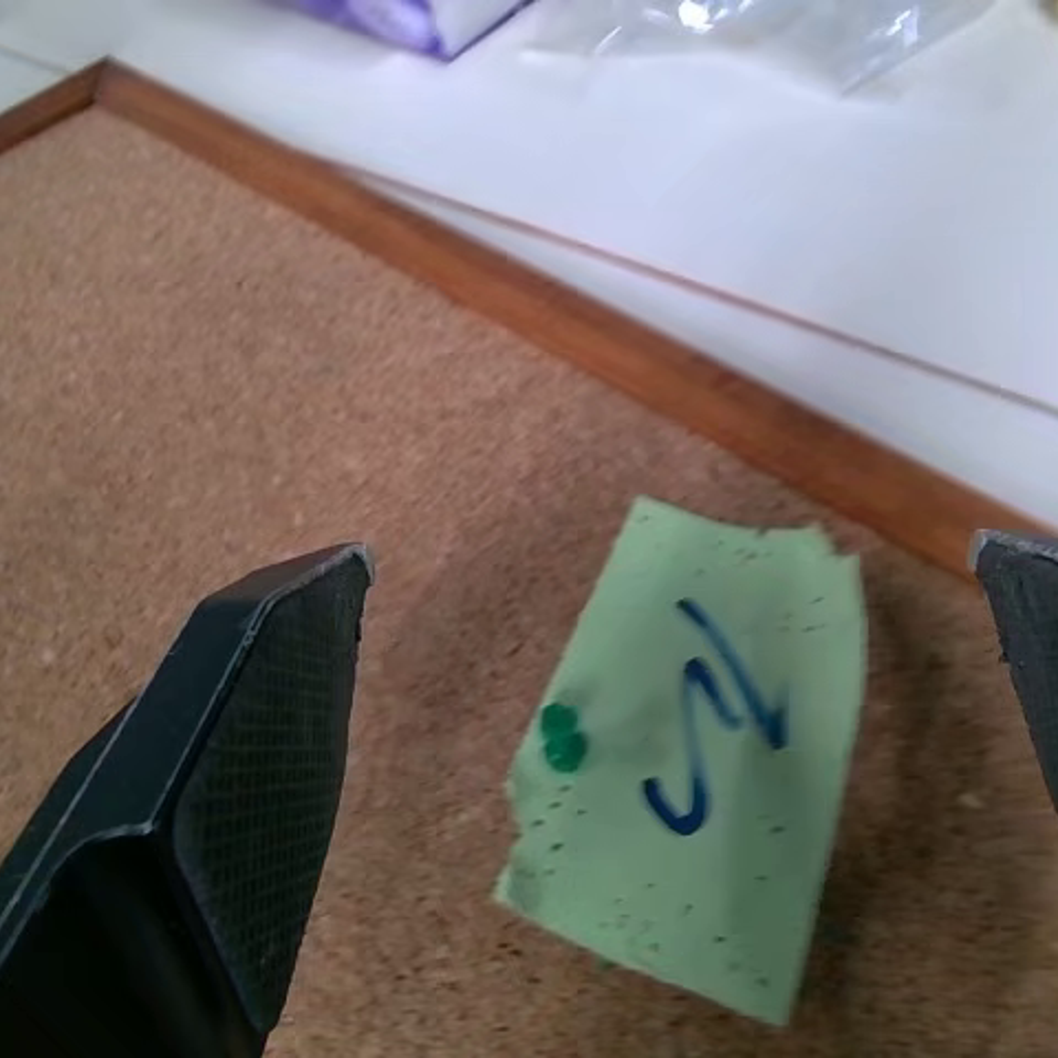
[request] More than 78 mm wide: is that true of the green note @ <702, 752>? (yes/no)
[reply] No.
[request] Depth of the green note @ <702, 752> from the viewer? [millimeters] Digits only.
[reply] 143
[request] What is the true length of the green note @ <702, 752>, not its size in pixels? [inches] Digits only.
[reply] 3
